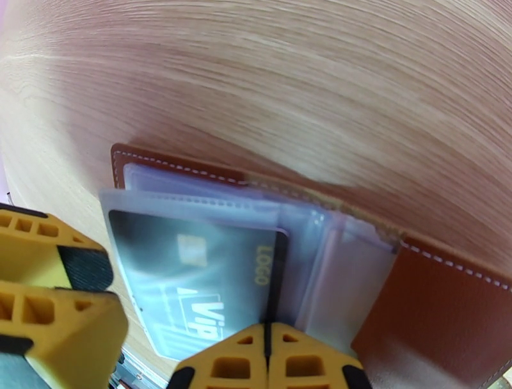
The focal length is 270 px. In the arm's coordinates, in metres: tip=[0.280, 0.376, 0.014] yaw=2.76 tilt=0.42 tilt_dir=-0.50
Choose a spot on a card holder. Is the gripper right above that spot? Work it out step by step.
Card holder: at (448, 306)
Going straight down, the gripper lands at: (278, 321)
Offset right in the image ≈ 0.055 m
Offset up in the image ≈ 0.031 m
Image right, in the arm's axes = (cos(yaw), sin(yaw)) = (cos(2.76), sin(2.76)) = (-0.928, 0.372)
Image up, in the arm's axes = (-sin(yaw), cos(yaw)) = (-0.372, -0.928)
Move = offset right × image right + offset up × image up = 0.055 × (-0.928, 0.372) + 0.031 × (-0.372, -0.928) = (-0.063, -0.008) m
Target = tip + move = (0.280, 0.376) + (-0.063, -0.008) = (0.217, 0.368) m
Distance to move = √((-0.063)² + (-0.008)²) = 0.064 m
Lined up (within 0.02 m)? 0.064 ≥ 0.02, so no
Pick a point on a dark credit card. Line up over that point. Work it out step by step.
Dark credit card: at (192, 276)
Going straight down, the gripper lands at: (278, 321)
Offset right in the image ≈ -0.022 m
Offset up in the image ≈ 0.028 m
Image right, in the arm's axes = (cos(yaw), sin(yaw)) = (cos(2.76), sin(2.76)) = (-0.928, 0.372)
Image up, in the arm's axes = (-sin(yaw), cos(yaw)) = (-0.372, -0.928)
Move = offset right × image right + offset up × image up = -0.022 × (-0.928, 0.372) + 0.028 × (-0.372, -0.928) = (0.010, -0.034) m
Target = tip + move = (0.280, 0.376) + (0.010, -0.034) = (0.290, 0.342) m
Distance to move = √(0.010² + (-0.034)²) = 0.035 m
Already lined up (within 0.02 m)? 0.035 ≥ 0.02, so no
